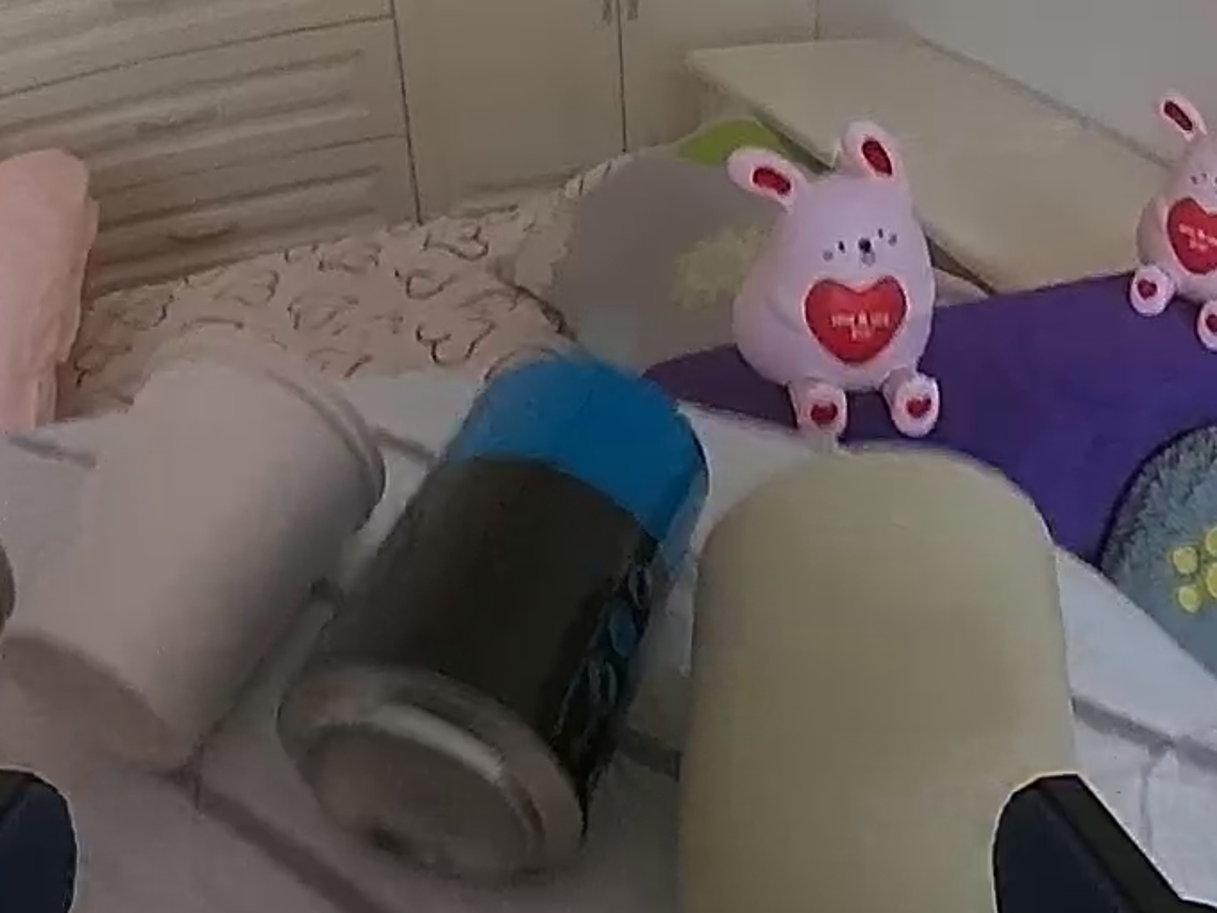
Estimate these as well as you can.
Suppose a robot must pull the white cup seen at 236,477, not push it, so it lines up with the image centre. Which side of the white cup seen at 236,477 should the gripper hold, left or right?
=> right
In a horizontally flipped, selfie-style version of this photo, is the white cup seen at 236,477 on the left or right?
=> right
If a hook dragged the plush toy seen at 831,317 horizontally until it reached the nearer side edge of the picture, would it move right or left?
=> right
